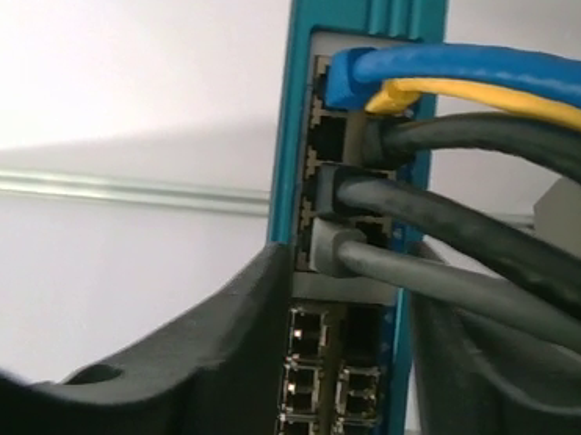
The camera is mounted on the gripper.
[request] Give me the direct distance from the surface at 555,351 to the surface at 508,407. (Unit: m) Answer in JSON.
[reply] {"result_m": 0.028}
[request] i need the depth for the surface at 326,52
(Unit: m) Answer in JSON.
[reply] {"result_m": 0.170}
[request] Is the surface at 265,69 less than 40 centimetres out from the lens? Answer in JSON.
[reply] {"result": false}
